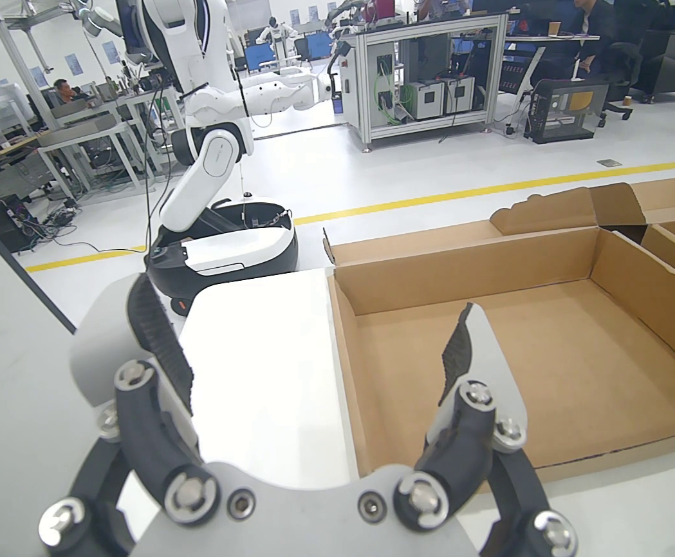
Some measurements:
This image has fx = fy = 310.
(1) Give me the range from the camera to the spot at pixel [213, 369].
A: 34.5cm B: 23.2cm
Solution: A
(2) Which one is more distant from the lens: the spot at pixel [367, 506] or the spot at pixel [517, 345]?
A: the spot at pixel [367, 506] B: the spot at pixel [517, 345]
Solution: B
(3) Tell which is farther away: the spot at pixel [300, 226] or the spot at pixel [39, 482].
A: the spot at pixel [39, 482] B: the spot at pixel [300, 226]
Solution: B
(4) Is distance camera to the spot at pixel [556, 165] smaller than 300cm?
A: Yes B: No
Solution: A
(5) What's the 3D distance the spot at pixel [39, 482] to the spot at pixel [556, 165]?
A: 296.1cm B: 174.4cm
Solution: A
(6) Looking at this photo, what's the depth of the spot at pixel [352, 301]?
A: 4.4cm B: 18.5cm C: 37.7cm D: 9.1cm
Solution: C
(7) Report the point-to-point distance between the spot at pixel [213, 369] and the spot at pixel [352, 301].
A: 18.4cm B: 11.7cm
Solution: A
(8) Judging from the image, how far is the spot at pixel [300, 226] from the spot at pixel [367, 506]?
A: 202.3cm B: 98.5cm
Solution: A
